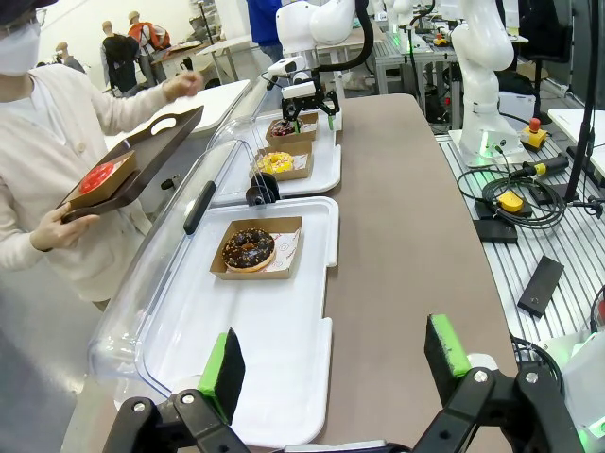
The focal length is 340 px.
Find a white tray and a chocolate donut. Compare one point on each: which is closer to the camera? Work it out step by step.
White tray: at (278, 321), depth: about 48.7 cm
Chocolate donut: at (249, 250), depth: about 57.4 cm
Comparison: 48.7 < 57.4
Closer to the camera: white tray
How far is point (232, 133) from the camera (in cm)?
60.1
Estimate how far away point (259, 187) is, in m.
0.648
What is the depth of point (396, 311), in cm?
46.6
